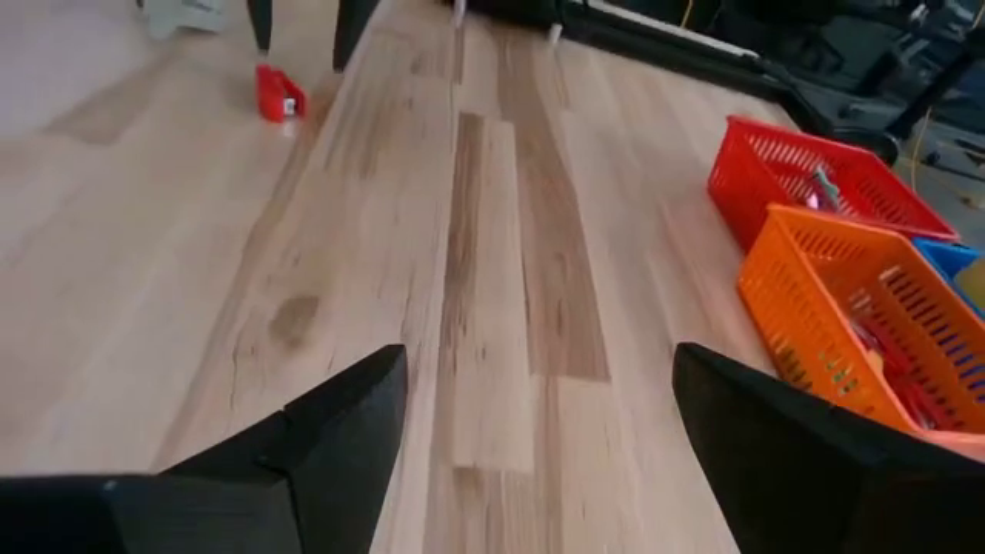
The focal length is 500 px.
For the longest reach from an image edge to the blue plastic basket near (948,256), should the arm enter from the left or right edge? left
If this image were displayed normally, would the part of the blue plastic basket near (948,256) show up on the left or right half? right
